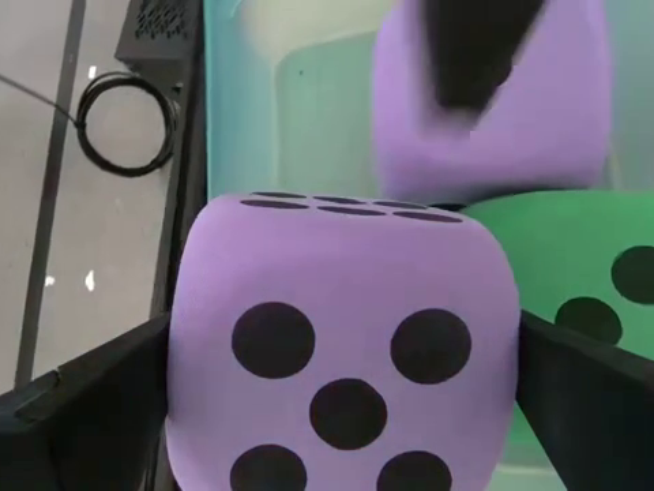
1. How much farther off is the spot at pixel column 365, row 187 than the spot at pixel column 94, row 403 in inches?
about 6.7 inches
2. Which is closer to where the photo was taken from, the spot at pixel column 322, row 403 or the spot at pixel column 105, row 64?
the spot at pixel column 322, row 403
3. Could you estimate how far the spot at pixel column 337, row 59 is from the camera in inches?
about 9.9 inches
